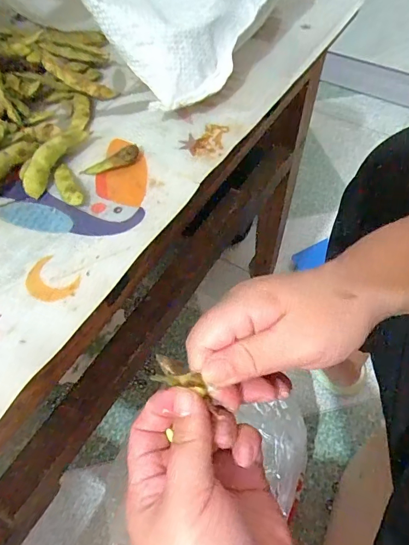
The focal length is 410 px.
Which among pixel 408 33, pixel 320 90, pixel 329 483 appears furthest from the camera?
pixel 320 90

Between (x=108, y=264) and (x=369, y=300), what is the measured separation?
141mm

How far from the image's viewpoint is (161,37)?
0.287 m

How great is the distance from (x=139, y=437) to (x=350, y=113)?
3.998 ft

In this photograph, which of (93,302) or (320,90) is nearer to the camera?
(93,302)

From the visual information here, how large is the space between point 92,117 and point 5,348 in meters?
0.188

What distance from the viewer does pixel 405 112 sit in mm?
1182

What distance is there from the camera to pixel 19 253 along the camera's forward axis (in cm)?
23.5

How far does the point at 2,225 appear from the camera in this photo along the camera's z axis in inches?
9.75

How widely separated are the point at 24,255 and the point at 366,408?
24.78 inches

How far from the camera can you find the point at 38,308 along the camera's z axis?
0.700 feet

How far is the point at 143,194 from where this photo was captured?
10.31 inches

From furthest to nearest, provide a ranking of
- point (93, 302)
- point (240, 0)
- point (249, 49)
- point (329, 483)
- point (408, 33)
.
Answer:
point (408, 33), point (329, 483), point (249, 49), point (240, 0), point (93, 302)

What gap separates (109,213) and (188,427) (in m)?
0.134

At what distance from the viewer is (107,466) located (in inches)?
25.60

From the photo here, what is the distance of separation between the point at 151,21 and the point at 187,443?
0.276 metres

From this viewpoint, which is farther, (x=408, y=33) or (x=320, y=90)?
(x=320, y=90)

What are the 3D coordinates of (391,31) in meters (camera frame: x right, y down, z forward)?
(0.475, -0.614, 1.039)

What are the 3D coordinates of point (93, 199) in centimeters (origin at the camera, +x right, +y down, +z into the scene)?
(-6.9, -4.6, 25.6)

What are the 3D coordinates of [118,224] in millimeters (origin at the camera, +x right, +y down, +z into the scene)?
(-52, -29, 246)

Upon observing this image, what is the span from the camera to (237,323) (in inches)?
8.25

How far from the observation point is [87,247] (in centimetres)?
23.5
